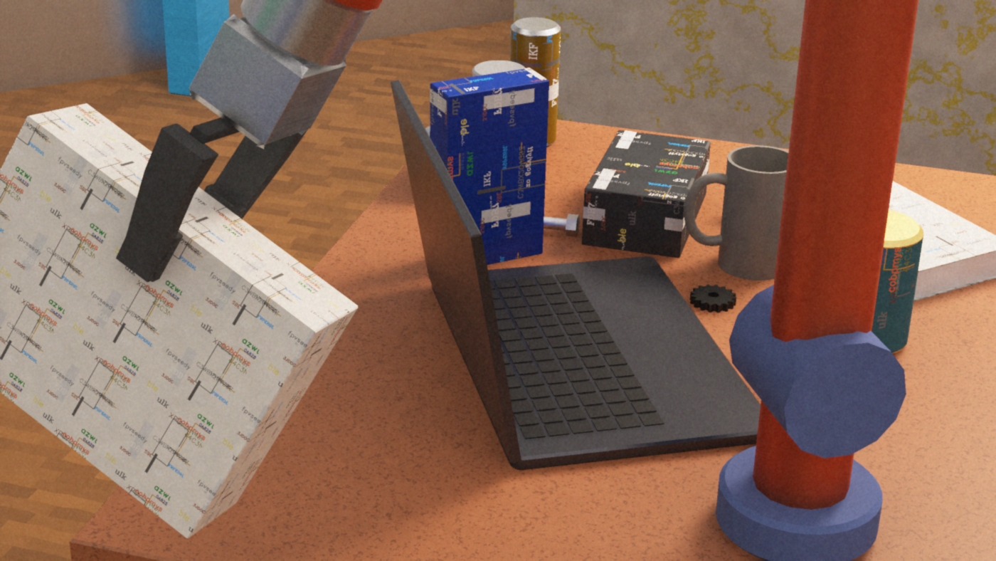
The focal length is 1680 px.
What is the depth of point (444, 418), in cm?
132.5
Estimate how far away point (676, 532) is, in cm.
119.6
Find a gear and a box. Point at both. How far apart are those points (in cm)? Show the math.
Gear: pixel (713, 298), depth ≈ 150.3 cm
Box: pixel (644, 193), depth ≈ 158.0 cm
Offset in the image plane ≈ 11.2 cm
Depth offset = 158.0 − 150.3 = 7.7 cm
Total distance = √(offset in the image plane² + depth offset²) = √(11.2² + 7.7²) = 13.6 cm
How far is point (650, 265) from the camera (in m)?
1.551
